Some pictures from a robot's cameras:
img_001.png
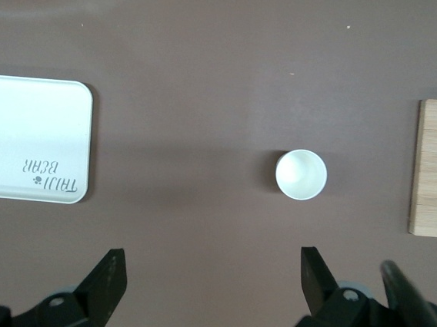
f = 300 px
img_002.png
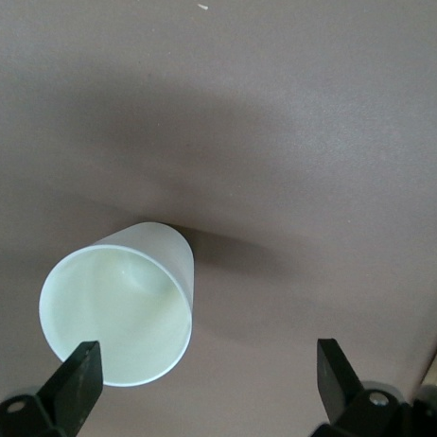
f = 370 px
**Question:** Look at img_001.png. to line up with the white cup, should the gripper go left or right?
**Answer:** right

